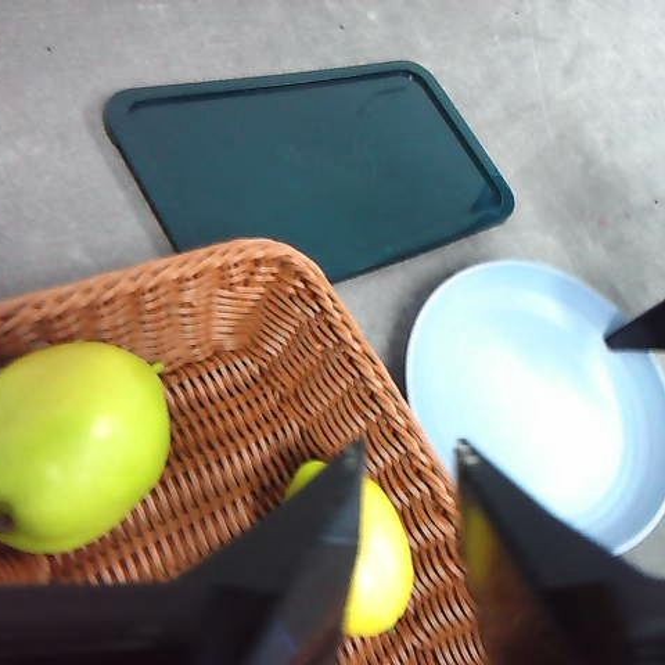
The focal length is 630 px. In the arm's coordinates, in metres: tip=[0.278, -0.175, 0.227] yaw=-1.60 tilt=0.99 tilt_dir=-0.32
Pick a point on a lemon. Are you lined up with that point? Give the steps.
Lemon: at (380, 589)
Going straight down, the gripper lands at: (229, 632)
Error right in the picture ≈ 0.050 m
Error up in the picture ≈ 0.010 m
Picture right, in the arm's axes = (cos(yaw), sin(yaw)) = (cos(-1.60), sin(-1.60)) = (-0.029, -1.000)
Picture up, in the arm's axes = (-sin(yaw), cos(yaw)) = (1.000, -0.029)
Move = error right × picture right + error up × picture up = 0.050 × (-0.029, -1.000) + 0.010 × (1.000, -0.029) = (0.009, -0.050) m
New position = tip + move = (0.278, -0.175) + (0.009, -0.050) = (0.287, -0.225) m
Length of the move = √(0.009² + (-0.050)²) = 0.051 m
Lined up (within 0.02 m)? 0.051 ≥ 0.02, so no
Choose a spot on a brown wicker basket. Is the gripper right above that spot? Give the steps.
Brown wicker basket: at (276, 380)
Going straight down, the gripper lands at: (229, 632)
Error right in the picture ≈ 0.003 m
Error up in the picture ≈ 0.123 m
Picture right, in the arm's axes = (cos(yaw), sin(yaw)) = (cos(-1.60), sin(-1.60)) = (-0.029, -1.000)
Picture up, in the arm's axes = (-sin(yaw), cos(yaw)) = (1.000, -0.029)
Move = error right × picture right + error up × picture up = 0.003 × (-0.029, -1.000) + 0.123 × (1.000, -0.029) = (0.123, -0.007) m
New position = tip + move = (0.278, -0.175) + (0.123, -0.007) = (0.401, -0.182) m
Length of the move = √(0.123² + (-0.007)²) = 0.123 m
Lined up (within 0.02 m)? 0.123 ≥ 0.02, so no
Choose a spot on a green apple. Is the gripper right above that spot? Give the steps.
Green apple: at (63, 444)
Going straight down, the gripper lands at: (229, 632)
Error right in the picture ≈ -0.078 m
Error up in the picture ≈ 0.047 m
Picture right, in the arm's axes = (cos(yaw), sin(yaw)) = (cos(-1.60), sin(-1.60)) = (-0.029, -1.000)
Picture up, in the arm's axes = (-sin(yaw), cos(yaw)) = (1.000, -0.029)
Move = error right × picture right + error up × picture up = -0.078 × (-0.029, -1.000) + 0.047 × (1.000, -0.029) = (0.049, 0.077) m
New position = tip + move = (0.278, -0.175) + (0.049, 0.077) = (0.327, -0.098) m
Length of the move = √(0.049² + 0.077²) = 0.091 m
Lined up (within 0.02 m)? 0.091 ≥ 0.02, so no
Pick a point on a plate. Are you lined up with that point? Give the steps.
Plate: at (513, 370)
Going straight down, the gripper lands at: (229, 632)
Error right in the picture ≈ 0.166 m
Error up in the picture ≈ 0.171 m
Picture right, in the arm's axes = (cos(yaw), sin(yaw)) = (cos(-1.60), sin(-1.60)) = (-0.029, -1.000)
Picture up, in the arm's axes = (-sin(yaw), cos(yaw)) = (1.000, -0.029)
Move = error right × picture right + error up × picture up = 0.166 × (-0.029, -1.000) + 0.171 × (1.000, -0.029) = (0.166, -0.171) m
New position = tip + move = (0.278, -0.175) + (0.166, -0.171) = (0.444, -0.346) m
Length of the move = √(0.166² + (-0.171)²) = 0.238 m
Lined up (within 0.02 m)? 0.238 ≥ 0.02, so no
